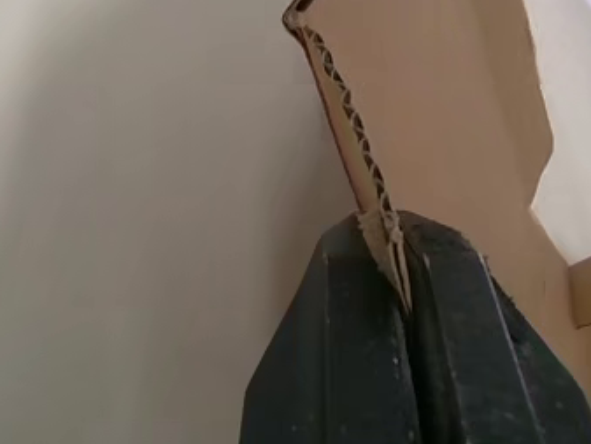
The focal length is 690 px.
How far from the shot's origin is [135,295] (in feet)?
0.444

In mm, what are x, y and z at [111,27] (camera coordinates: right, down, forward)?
(-45, -48, 167)

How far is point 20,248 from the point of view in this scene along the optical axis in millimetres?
124

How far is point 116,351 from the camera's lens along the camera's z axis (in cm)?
12.7

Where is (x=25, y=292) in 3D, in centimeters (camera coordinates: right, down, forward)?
(-4.6, 1.2, 12.1)

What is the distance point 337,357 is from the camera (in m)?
0.063

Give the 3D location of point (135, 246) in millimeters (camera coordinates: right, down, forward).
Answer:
(-32, 5, 141)

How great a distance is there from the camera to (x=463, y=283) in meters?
0.071

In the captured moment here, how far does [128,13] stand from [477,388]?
0.474ft

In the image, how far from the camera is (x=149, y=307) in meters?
0.136

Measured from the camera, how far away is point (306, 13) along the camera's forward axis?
0.096 meters

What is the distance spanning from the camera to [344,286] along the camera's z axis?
0.070 meters

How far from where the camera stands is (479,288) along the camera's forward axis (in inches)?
2.78

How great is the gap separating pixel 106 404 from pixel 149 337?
0.016 m
